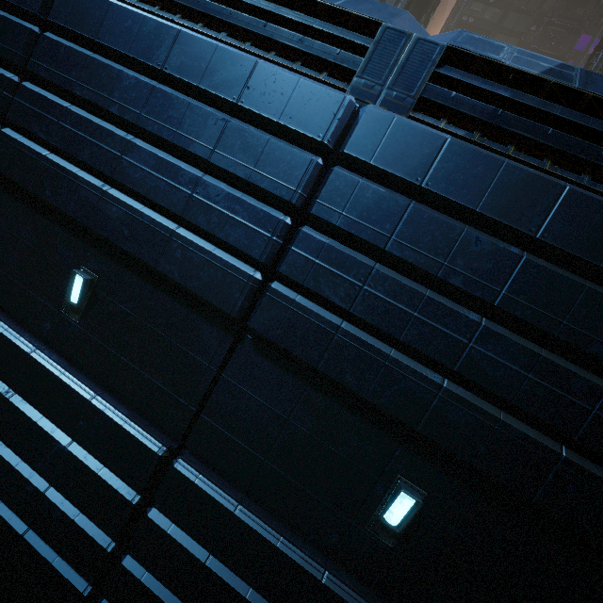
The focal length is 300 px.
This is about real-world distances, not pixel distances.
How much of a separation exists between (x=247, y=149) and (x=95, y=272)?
3.42 metres

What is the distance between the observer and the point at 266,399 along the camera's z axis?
4594 millimetres

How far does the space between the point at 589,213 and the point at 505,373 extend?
2.12 metres

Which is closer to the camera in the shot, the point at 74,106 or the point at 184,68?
the point at 184,68

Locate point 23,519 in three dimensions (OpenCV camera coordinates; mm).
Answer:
(-4888, 3829, 5293)

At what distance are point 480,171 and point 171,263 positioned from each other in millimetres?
4533

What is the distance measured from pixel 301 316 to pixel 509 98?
416cm

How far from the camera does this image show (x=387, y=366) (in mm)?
4016

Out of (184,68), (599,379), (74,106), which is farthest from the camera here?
(74,106)

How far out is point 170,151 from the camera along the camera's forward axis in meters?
5.03

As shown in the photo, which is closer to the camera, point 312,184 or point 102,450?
point 312,184

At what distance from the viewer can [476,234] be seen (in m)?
3.81

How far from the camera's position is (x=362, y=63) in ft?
15.0

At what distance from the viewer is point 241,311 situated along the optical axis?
14.9ft

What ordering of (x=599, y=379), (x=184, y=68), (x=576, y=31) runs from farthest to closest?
(x=576, y=31), (x=184, y=68), (x=599, y=379)

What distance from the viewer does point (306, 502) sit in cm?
443

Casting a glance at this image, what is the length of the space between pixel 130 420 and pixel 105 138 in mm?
4727

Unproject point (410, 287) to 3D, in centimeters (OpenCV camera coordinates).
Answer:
(143, -18, 397)

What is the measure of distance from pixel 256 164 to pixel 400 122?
6.79 feet

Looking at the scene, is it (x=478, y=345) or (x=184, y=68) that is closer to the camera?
(x=478, y=345)

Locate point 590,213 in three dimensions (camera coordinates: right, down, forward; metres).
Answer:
(3.40, -1.04, 3.55)

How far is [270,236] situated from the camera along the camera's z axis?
4398 millimetres

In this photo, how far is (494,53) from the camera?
4406mm
